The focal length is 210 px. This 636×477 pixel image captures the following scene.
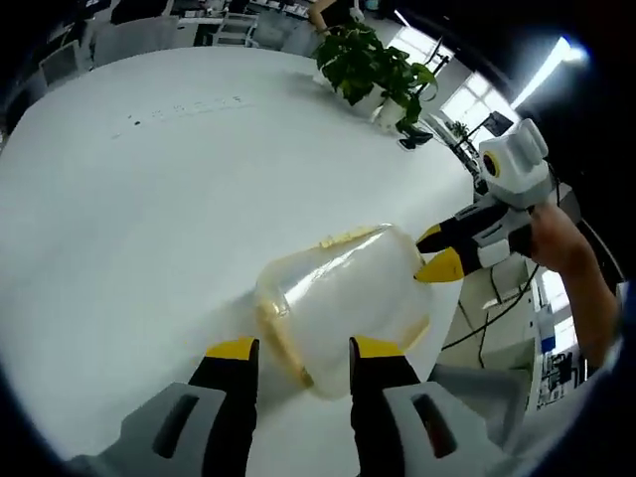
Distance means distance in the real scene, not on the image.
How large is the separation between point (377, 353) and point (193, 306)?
152 mm

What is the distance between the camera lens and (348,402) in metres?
0.17

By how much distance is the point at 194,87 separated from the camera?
0.986ft

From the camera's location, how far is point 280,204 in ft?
0.82

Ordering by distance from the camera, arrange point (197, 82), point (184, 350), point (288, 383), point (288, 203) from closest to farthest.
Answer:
point (184, 350) < point (288, 383) < point (288, 203) < point (197, 82)

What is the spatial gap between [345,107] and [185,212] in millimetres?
534

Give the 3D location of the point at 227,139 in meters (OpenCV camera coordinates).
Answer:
(-0.127, -0.147, 0.265)

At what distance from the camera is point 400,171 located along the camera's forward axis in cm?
45.3

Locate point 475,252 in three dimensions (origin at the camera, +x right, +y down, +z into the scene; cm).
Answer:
(14.7, 1.1, 15.0)

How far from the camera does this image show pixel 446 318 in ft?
0.95

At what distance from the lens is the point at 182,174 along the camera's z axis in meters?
0.21

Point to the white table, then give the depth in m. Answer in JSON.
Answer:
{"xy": [149, 199], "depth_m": 0.176}

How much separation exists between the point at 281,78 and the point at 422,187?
501 mm

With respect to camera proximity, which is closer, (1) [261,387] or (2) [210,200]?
(1) [261,387]

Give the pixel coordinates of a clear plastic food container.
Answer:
(343, 298)

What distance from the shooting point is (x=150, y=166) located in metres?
0.19

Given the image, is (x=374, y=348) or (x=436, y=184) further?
(x=436, y=184)

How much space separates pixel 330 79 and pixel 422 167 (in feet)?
1.31

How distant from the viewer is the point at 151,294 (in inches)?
5.57

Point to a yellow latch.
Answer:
(283,343)
